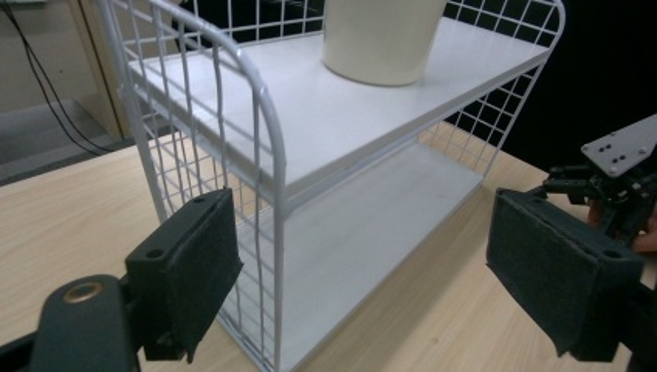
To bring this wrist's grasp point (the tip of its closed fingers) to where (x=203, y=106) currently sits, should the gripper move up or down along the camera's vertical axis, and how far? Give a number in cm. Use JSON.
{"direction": "up", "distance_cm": 4.5}

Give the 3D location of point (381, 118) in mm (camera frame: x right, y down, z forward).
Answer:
(30, -38, 191)

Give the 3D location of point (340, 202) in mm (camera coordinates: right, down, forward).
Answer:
(14, 20, 417)

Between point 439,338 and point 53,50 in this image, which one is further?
point 53,50

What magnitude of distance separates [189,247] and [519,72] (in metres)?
0.350

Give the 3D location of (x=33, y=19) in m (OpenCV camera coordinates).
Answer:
(-1.030, -0.582, 1.167)

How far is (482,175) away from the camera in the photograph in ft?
1.616

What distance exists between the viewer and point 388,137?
0.598 ft

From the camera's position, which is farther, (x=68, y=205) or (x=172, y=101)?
(x=68, y=205)

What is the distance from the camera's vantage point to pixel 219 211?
0.086 metres

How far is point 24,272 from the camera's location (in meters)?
0.311

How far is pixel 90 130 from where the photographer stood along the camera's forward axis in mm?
1608

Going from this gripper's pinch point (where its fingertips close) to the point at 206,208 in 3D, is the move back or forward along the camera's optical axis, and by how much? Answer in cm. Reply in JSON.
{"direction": "back", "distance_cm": 3.0}

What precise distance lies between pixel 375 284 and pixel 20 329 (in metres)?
0.304

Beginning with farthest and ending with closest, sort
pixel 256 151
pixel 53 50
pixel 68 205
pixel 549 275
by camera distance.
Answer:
pixel 53 50 → pixel 68 205 → pixel 256 151 → pixel 549 275

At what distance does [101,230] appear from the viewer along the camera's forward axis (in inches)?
14.07

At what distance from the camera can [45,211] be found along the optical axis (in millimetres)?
368

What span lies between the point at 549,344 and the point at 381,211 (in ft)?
0.693

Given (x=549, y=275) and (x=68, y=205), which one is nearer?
(x=549, y=275)

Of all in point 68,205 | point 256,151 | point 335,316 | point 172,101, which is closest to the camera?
point 256,151

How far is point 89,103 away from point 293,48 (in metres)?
1.791

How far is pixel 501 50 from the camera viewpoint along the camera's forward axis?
342mm

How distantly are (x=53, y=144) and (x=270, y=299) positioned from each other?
5.525 ft

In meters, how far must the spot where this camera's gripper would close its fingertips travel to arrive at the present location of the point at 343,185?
0.328

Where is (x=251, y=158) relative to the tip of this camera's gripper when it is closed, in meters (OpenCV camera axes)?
(-0.044, -0.020, 0.035)

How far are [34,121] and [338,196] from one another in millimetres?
1854

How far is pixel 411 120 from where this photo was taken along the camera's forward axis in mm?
195
